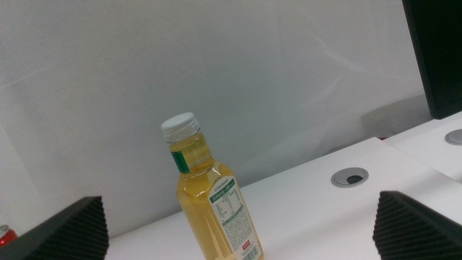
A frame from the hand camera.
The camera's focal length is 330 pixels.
What is the projected distance from the fingertips to the bottle @ (209, 195) along the approach direction? Give it in meters.
roughly 0.199 m
Lateral offset, tool tip to the bottle @ (209, 195)? Give it in meters.
left: 0.028 m
